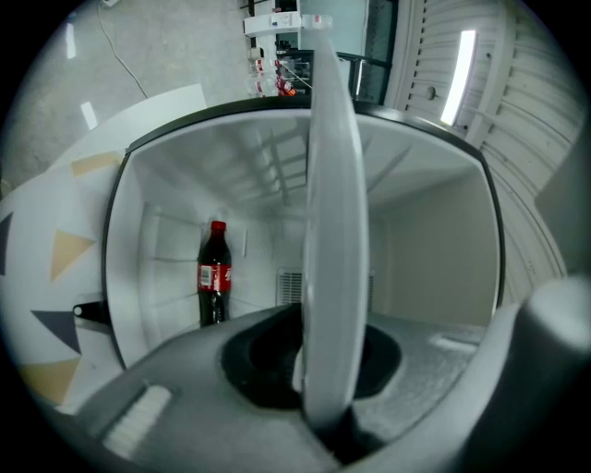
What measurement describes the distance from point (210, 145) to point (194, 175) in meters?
0.07

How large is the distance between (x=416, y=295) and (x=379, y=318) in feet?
0.67

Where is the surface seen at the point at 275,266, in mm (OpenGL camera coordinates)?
(-51, -69, -296)

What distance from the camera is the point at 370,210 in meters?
0.26

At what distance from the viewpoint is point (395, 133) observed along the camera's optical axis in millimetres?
93

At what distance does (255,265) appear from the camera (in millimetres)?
290

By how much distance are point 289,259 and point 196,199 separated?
0.721 feet

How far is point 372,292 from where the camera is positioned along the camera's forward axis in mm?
286

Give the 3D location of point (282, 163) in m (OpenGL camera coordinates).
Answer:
(-0.019, 0.080, -0.144)

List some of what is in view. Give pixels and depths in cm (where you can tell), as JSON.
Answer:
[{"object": "cola bottle", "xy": [213, 272], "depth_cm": 22.4}, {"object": "shelf", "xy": [331, 231]}]

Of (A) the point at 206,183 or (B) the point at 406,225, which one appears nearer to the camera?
(A) the point at 206,183

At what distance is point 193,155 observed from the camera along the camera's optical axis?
119mm

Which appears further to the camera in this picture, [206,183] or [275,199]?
[275,199]

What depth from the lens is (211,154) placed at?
0.12 meters

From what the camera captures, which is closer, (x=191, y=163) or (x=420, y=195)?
(x=191, y=163)

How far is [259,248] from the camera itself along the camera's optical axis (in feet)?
0.97

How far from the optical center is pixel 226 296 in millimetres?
242

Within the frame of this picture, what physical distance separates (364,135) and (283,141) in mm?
73
